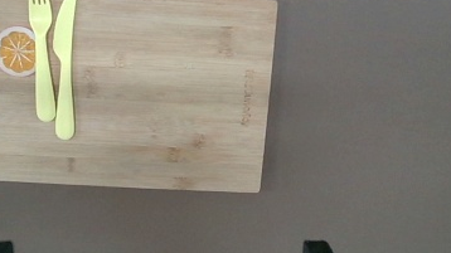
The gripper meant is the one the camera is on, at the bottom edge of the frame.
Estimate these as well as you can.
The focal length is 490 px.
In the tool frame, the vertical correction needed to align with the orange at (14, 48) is 0.049 m up.
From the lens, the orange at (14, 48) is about 0.558 m away.
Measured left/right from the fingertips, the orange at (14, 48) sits 0.192 m to the left.
